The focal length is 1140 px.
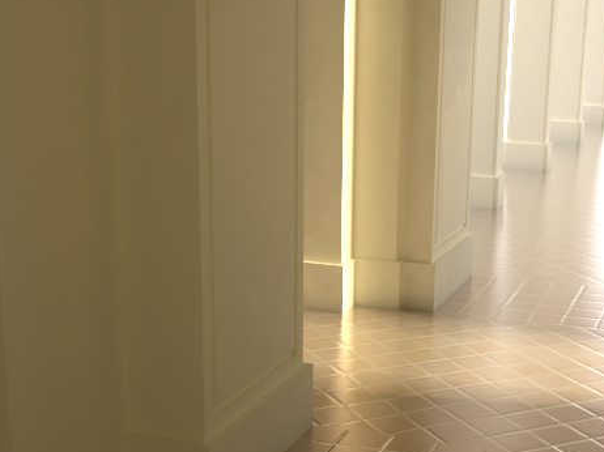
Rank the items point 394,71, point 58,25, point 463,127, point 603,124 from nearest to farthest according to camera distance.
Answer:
point 58,25 → point 394,71 → point 463,127 → point 603,124

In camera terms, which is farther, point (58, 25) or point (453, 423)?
point (453, 423)

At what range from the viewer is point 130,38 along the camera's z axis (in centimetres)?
572

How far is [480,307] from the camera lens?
10254 millimetres

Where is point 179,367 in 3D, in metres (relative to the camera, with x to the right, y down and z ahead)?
(-0.63, 0.74, 5.96)

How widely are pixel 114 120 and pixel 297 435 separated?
2407mm

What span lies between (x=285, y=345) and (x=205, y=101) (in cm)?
184

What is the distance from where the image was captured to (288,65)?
21.9 feet

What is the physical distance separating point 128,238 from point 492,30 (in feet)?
32.0

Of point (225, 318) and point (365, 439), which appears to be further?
point (365, 439)

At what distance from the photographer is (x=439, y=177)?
10.1 m

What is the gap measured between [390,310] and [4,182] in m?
5.58

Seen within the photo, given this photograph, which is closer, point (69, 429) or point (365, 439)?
point (69, 429)

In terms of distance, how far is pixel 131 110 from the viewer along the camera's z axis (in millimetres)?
5786

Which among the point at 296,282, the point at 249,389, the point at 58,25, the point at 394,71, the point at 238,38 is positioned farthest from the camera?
the point at 394,71

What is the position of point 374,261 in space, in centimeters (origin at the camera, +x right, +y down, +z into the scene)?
(64, 32, 1015)

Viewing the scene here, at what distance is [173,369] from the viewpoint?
5976 millimetres

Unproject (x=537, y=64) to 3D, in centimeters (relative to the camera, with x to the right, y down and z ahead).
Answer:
(378, -257, 1836)

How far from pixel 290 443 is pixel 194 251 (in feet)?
5.86

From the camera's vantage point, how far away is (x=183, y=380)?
5.97 m

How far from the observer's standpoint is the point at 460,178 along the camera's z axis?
10.9m

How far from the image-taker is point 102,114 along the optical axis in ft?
18.8

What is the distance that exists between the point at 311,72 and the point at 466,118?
1833 mm
